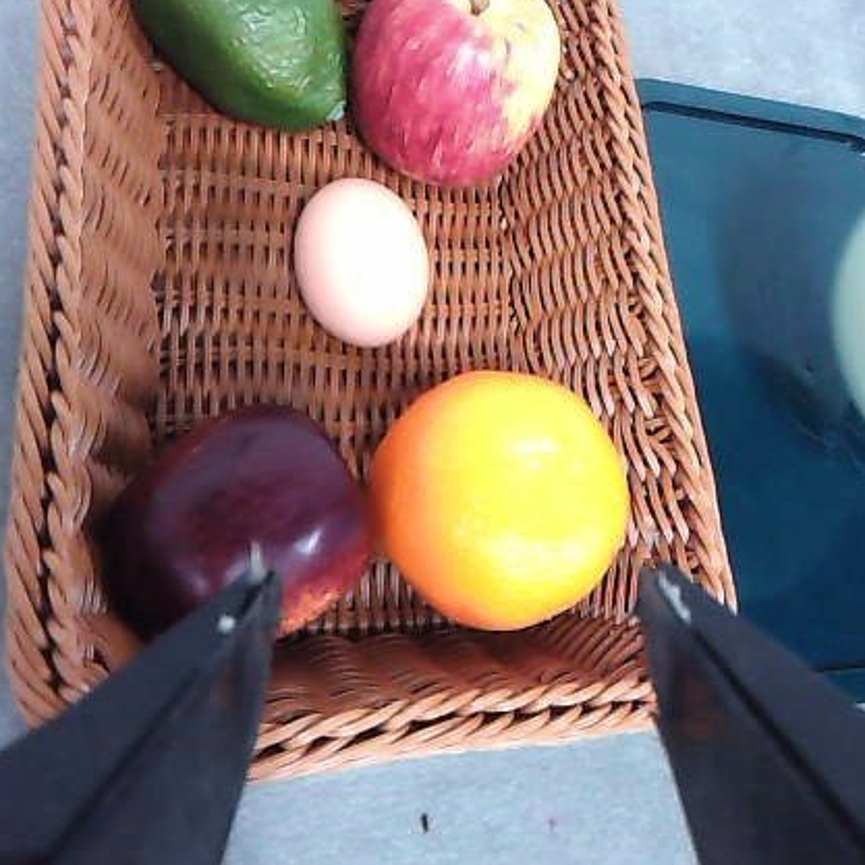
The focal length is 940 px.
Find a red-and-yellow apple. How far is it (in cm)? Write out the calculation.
Position in the image: (457, 46)
Endpoints: (362, 26), (540, 115)
Span in pixels = sqrt((540 - 362)^2 + (115 - 26)^2) = 199 px
Real span ≈ 6.6 cm
Depth = focal length * real span / span in pixels = 940 * 6.6 / 199 = 31.2 cm
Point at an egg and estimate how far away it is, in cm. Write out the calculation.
Position in the image: (361, 254)
Endpoints: (361, 179), (361, 345)
Span in pixels = 345 - 179 = 166 px
Real span ≈ 5.5 cm
Depth = focal length * real span / span in pixels = 940 * 5.5 / 166 = 31.1 cm
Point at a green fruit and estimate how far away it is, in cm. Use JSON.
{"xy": [231, 7], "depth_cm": 29.7}
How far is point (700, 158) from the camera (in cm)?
43.0
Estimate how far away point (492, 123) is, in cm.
31.5
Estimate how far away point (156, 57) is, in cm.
33.0
